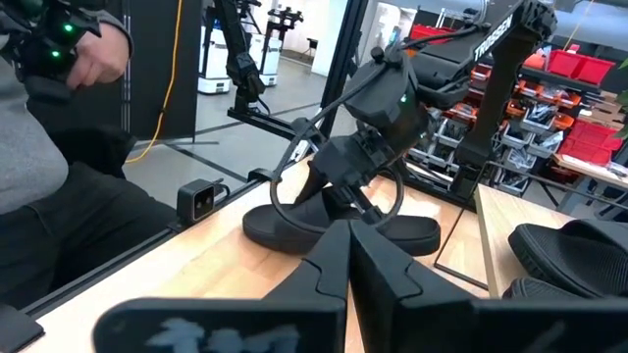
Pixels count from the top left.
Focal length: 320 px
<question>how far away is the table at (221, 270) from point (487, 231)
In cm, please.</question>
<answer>28.3</answer>
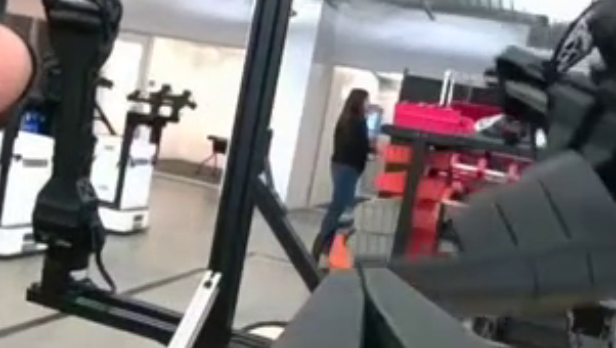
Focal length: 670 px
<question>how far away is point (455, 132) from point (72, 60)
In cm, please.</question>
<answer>188.0</answer>
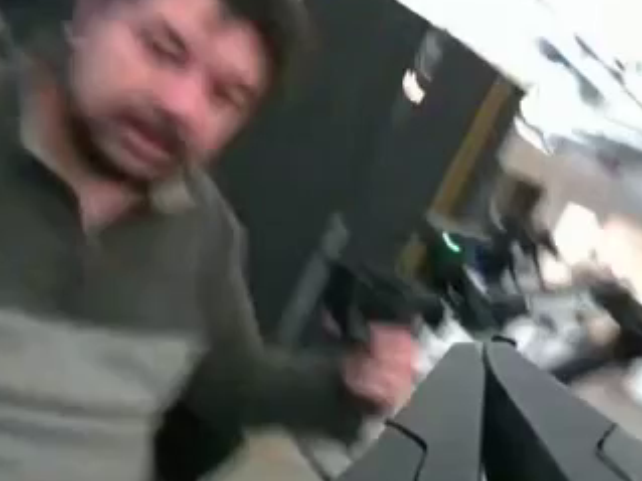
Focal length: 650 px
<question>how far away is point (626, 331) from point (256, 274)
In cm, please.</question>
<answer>157.0</answer>
